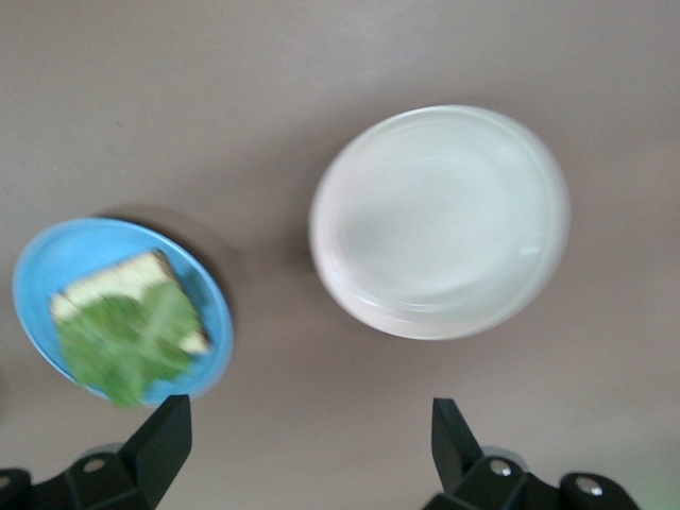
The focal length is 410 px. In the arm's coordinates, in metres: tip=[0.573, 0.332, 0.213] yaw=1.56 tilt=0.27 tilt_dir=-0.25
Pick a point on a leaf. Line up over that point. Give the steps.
Leaf: at (119, 345)
Spot straight below the gripper: (342, 240)
Gap right in the picture ≈ -0.210 m
Gap up in the picture ≈ -0.101 m
Picture right, in the arm's axes = (cos(yaw), sin(yaw)) = (cos(1.56), sin(1.56)) = (0.011, 1.000)
Picture up, in the arm's axes = (-sin(yaw), cos(yaw)) = (-1.000, 0.011)
Move = gap right · picture right + gap up · picture up = -0.210 · (0.011, 1.000) + (-0.101) · (-1.000, 0.011) = (0.099, -0.211) m
New position = tip + move = (0.573, 0.332) + (0.099, -0.211) = (0.672, 0.121) m
Length of the move = √(0.099² + (-0.211)²) = 0.233 m
Lined up before the move (within 0.02 m)? 0.233 ≥ 0.02, so no
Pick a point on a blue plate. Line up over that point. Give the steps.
Blue plate: at (71, 250)
Spot straight below the gripper: (342, 240)
Gap right in the picture ≈ -0.240 m
Gap up in the picture ≈ -0.010 m
Picture right, in the arm's axes = (cos(yaw), sin(yaw)) = (cos(1.56), sin(1.56)) = (0.011, 1.000)
Picture up, in the arm's axes = (-sin(yaw), cos(yaw)) = (-1.000, 0.011)
Move = gap right · picture right + gap up · picture up = -0.240 · (0.011, 1.000) + (-0.010) · (-1.000, 0.011) = (0.007, -0.240) m
New position = tip + move = (0.573, 0.332) + (0.007, -0.240) = (0.580, 0.092) m
Length of the move = √(0.007² + (-0.240)²) = 0.240 m
Lined up before the move (within 0.02 m)? 0.240 ≥ 0.02, so no
